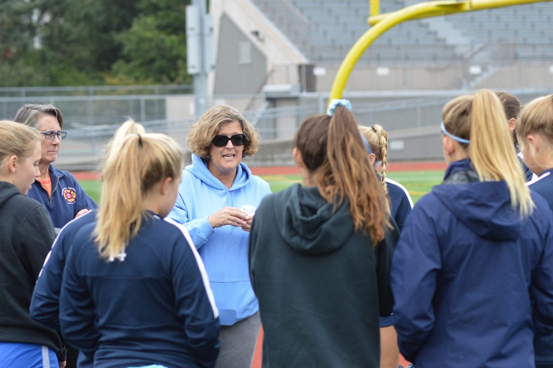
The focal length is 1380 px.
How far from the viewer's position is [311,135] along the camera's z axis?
5082 mm

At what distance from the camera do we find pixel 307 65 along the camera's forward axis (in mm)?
53719

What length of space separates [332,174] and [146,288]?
2.62 ft

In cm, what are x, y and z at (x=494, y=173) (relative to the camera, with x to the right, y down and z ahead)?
(81, -4, 510)

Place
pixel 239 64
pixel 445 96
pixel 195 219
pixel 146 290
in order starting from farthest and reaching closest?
pixel 239 64, pixel 445 96, pixel 195 219, pixel 146 290

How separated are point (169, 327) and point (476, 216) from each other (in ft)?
3.91

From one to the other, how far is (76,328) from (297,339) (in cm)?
85

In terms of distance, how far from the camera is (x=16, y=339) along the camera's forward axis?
5941mm

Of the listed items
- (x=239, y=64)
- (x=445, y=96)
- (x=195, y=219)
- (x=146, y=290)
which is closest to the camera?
(x=146, y=290)

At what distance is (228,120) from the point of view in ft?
24.0

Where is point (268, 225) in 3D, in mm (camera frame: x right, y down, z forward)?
(-29, 154, 5098)

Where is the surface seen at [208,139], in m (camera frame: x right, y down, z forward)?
(-0.35, -0.23, 7.19)

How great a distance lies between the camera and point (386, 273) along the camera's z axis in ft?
17.0

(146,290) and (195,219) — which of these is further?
(195,219)

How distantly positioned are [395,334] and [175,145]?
293 centimetres

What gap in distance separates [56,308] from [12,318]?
54 centimetres

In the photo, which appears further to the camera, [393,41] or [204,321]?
[393,41]

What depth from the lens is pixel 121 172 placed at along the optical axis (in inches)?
196

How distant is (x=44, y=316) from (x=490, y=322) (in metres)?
1.76

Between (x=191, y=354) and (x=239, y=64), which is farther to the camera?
(x=239, y=64)

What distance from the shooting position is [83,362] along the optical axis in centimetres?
551

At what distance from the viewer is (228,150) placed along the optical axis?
724cm

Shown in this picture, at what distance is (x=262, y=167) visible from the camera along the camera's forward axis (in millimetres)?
43969
